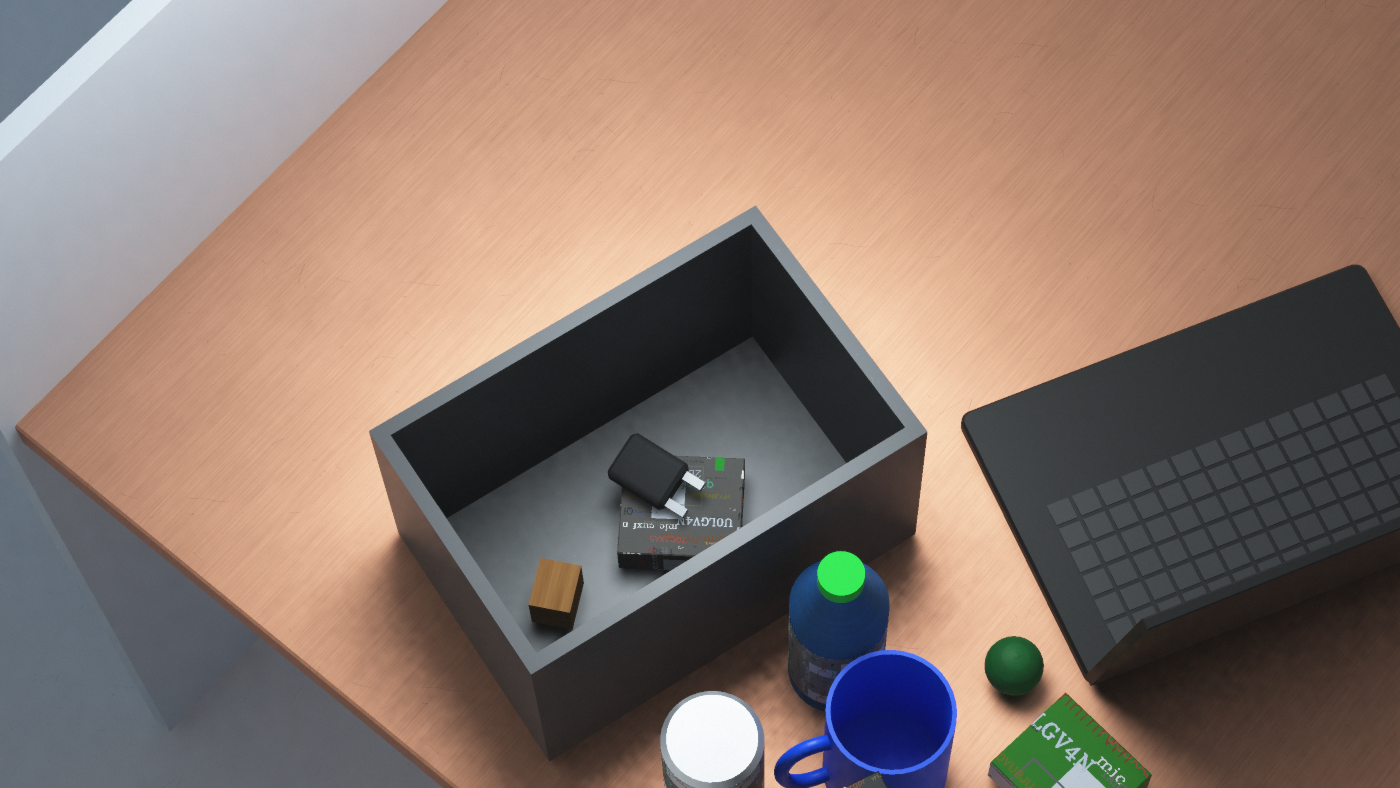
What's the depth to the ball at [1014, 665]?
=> approximately 6.4 ft
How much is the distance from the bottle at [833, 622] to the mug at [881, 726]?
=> approximately 0.5 ft
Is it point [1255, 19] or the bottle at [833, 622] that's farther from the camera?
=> point [1255, 19]
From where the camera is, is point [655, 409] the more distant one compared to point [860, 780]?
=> yes
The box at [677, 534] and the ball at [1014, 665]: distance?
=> approximately 0.8 ft
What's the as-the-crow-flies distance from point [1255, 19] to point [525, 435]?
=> approximately 2.1 ft
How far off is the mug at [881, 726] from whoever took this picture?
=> approximately 6.5 ft
